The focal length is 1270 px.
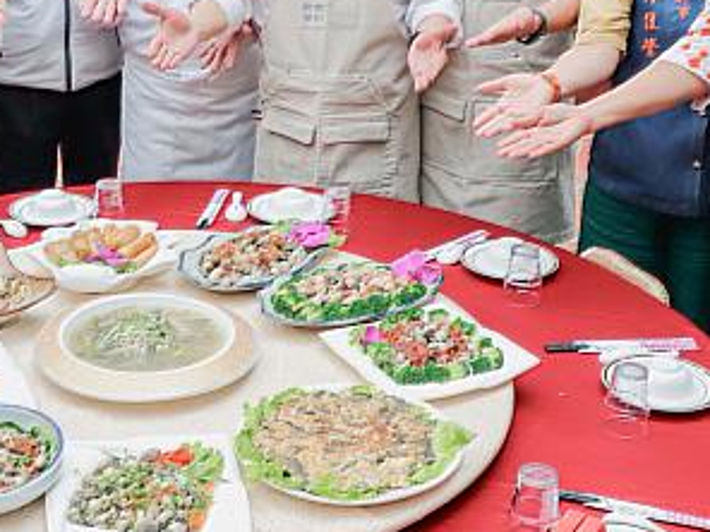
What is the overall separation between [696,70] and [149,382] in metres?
1.50

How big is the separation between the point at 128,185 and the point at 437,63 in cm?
89

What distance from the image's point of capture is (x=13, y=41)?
3784mm

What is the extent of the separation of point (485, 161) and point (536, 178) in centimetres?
15

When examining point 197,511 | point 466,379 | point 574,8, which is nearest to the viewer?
point 197,511

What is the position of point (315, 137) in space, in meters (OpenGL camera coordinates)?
(-0.11, 0.36, -3.53)

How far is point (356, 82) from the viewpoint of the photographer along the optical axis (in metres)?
3.49

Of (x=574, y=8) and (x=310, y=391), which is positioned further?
(x=574, y=8)

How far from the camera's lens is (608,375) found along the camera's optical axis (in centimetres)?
243

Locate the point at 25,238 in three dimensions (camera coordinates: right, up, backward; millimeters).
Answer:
(-814, 66, -3083)

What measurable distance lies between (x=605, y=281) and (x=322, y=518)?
3.77 feet

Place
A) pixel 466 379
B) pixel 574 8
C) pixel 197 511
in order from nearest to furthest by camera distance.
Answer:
pixel 197 511 < pixel 466 379 < pixel 574 8

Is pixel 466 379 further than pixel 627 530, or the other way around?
pixel 466 379

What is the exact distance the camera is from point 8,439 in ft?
6.86

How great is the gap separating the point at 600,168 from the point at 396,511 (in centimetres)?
156

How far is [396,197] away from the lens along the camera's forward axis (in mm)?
3647

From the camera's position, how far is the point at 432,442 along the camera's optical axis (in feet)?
7.14

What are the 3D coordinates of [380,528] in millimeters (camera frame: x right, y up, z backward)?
(34, -396, -2000)

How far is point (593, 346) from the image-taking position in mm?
2611

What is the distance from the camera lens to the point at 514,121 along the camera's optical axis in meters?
2.98

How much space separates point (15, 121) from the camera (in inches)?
154

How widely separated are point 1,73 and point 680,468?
96.9 inches
